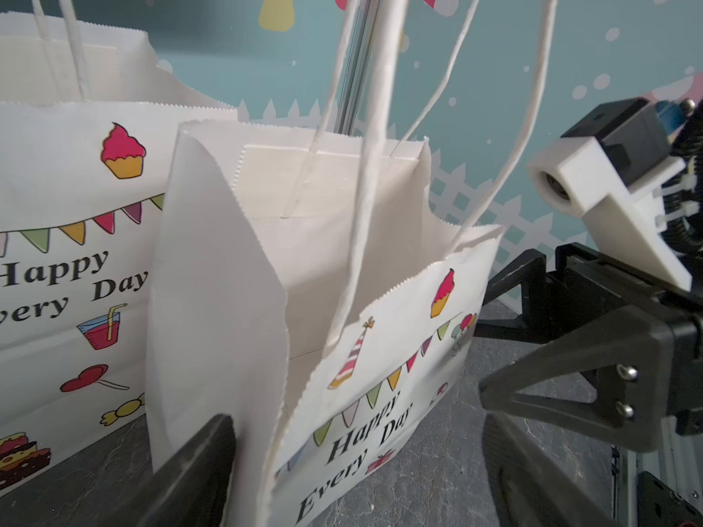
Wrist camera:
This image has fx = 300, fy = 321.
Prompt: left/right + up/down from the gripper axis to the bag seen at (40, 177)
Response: It's 14 centimetres to the left and 6 centimetres up in the gripper's frame.

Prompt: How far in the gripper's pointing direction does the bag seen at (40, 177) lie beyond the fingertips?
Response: Something like 8 centimetres.

